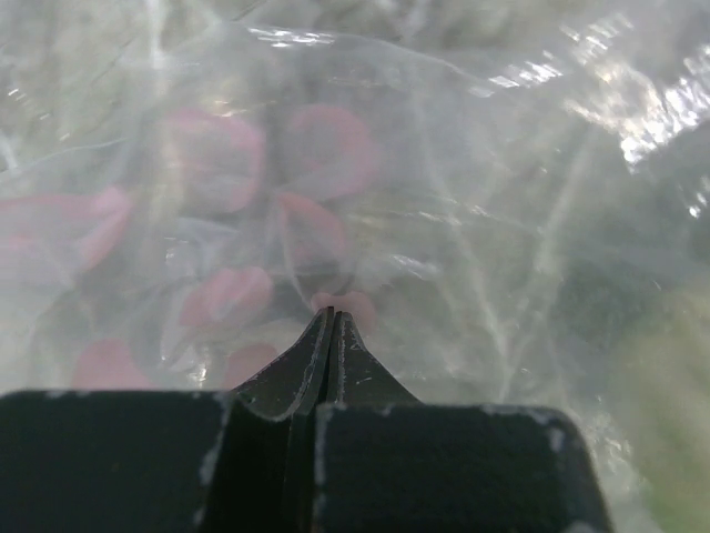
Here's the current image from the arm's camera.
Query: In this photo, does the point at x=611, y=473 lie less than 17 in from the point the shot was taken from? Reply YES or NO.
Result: YES
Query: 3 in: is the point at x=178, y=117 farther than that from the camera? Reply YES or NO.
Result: YES
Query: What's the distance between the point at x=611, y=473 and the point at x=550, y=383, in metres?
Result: 0.073 m
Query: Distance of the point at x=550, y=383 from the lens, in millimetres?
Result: 187 mm
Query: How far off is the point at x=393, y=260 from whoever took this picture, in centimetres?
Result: 15.3 cm
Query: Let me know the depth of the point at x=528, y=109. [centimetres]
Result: 14.0 cm
